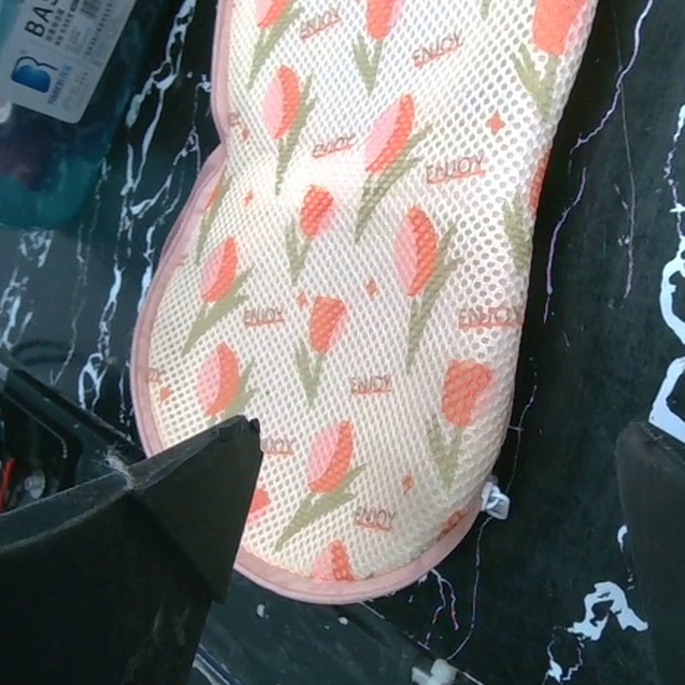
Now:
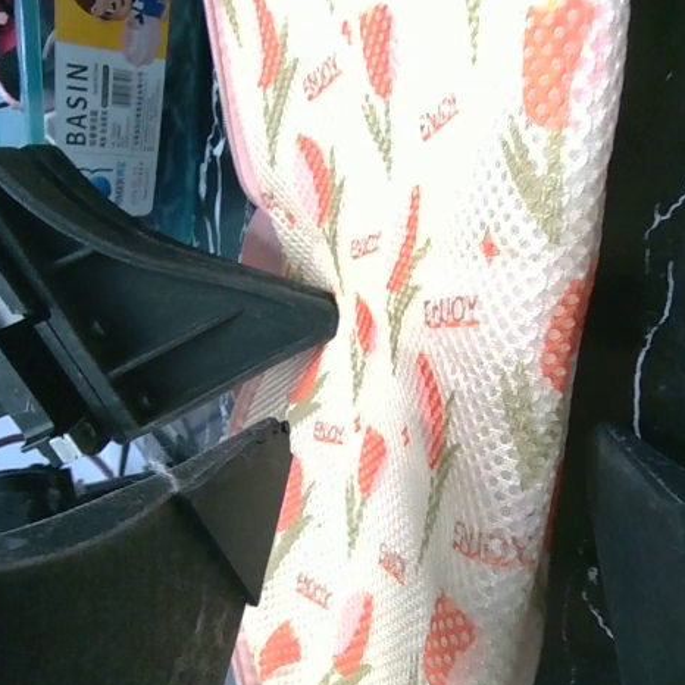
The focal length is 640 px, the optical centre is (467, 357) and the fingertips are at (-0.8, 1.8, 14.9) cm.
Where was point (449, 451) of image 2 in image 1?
[445, 268]
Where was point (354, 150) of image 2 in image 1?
[334, 77]
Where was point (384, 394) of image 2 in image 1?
[339, 263]
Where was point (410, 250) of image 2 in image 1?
[404, 137]
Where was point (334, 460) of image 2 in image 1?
[275, 336]
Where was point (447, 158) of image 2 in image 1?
[449, 72]
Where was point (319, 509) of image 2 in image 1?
[263, 381]
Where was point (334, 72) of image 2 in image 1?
[333, 19]
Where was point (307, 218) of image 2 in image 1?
[265, 132]
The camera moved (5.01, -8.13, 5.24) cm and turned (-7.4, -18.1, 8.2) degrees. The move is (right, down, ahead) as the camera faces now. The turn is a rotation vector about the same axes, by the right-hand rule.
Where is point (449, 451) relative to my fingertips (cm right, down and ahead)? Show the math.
Match in image 1: (445, 268)
Lens distortion: small
Without the rotation = (445, 268) rotated by (7.4, 18.1, -8.2) degrees = (634, 165)
Disparity in y = 165 - 451 = -286 px
Pixels from centre = 165 - 357 = -192 px
Depth = (focal length * move down - pixels from centre * move ahead) / disparity = (640 * (-8.13) - (-192) * 5.24) / (-286) = (-5203.2 - (-1006.08)) / (-286) = -4197.12 / (-286) = 14.7 cm
Right of the camera = (x - centre x) * depth / focal length = (449 - 467) * 14.7 / 640 = -0.4 cm
Down from the camera = (y - centre y) * depth / focal length = (451 - 357) * 14.7 / 640 = 2.2 cm
Offset = (right, down, depth) - fingertips = (-0.4, 2.2, 14.7) - (-0.8, 1.8, 14.9) = (0.4, 0.4, -0.2) cm
Between the fingers? yes
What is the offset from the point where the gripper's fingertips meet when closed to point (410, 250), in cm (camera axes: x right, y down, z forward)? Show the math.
Match in image 1: (404, 137)
Lens distortion: small
Without the rotation = (404, 137) rotated by (7.4, 18.1, -8.2) degrees = (571, 33)
Disparity in y = 33 - 250 = -217 px
Pixels from centre = 33 - 357 = -324 px
Depth = (focal length * move down - pixels from centre * move ahead) / disparity = (640 * (-8.13) - (-324) * 5.24) / (-217) = (-5203.2 - (-1697.76)) / (-217) = -3505.44 / (-217) = 16.2 cm
Right of the camera = (x - centre x) * depth / focal length = (410 - 467) * 16.2 / 640 = -1.4 cm
Down from the camera = (y - centre y) * depth / focal length = (250 - 357) * 16.2 / 640 = -2.7 cm
Offset = (right, down, depth) - fingertips = (-1.4, -2.7, 16.2) - (-0.8, 1.8, 14.9) = (-0.6, -4.5, 1.3) cm
Between the fingers? no
